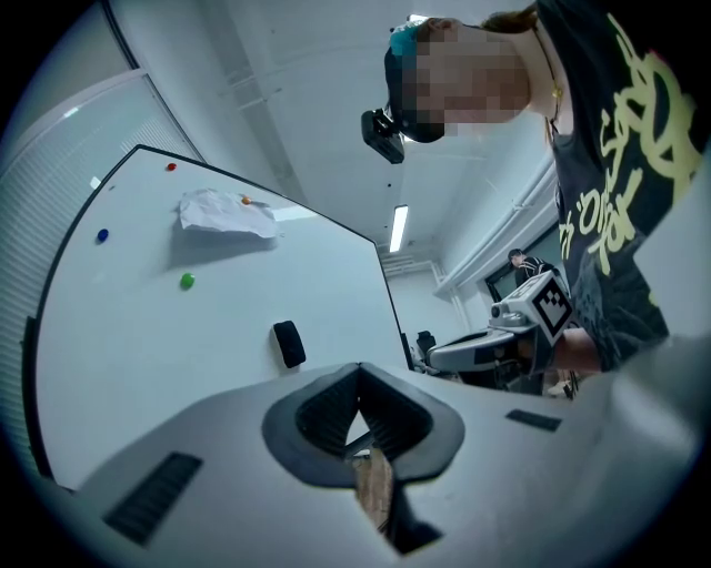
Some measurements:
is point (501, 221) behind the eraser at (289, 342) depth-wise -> yes
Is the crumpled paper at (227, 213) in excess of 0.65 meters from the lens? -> no
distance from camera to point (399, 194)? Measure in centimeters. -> 276.1
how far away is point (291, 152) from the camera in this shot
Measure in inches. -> 73.9
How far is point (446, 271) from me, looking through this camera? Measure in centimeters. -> 379.4
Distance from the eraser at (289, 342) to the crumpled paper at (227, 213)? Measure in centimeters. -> 41.6
